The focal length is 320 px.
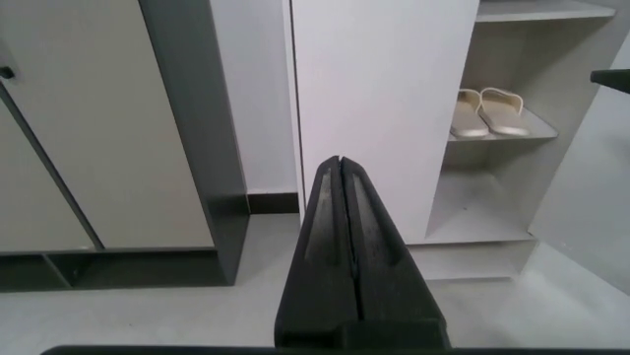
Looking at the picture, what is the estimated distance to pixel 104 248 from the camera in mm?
762

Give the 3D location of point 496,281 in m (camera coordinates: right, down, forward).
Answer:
(0.498, 0.272, 0.858)

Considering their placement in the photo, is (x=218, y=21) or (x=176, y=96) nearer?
(x=176, y=96)

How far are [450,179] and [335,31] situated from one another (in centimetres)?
59.1

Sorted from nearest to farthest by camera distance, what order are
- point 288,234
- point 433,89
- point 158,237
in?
point 433,89
point 158,237
point 288,234

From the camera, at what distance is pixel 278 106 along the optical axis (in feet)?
2.878

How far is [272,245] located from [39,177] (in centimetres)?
56.3

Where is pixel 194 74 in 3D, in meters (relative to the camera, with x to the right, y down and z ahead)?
(-0.233, -0.210, 0.635)

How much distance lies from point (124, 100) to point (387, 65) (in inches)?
17.27

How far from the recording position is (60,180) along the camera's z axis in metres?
0.642

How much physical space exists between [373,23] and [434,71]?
0.129 meters

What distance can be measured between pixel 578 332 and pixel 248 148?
0.963m

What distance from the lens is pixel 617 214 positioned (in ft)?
1.897

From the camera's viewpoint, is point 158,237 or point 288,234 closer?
point 158,237

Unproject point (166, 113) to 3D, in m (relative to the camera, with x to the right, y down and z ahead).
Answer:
(-0.251, -0.115, 0.554)

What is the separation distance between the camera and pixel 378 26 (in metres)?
0.477

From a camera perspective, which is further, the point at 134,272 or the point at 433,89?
the point at 134,272

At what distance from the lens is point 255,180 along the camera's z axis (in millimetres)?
1027

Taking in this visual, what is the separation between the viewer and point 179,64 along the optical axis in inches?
22.44

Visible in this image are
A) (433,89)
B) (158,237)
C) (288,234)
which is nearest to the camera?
(433,89)

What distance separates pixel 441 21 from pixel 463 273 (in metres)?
0.654

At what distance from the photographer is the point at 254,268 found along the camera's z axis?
89.7 cm

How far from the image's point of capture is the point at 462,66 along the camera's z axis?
0.510 metres
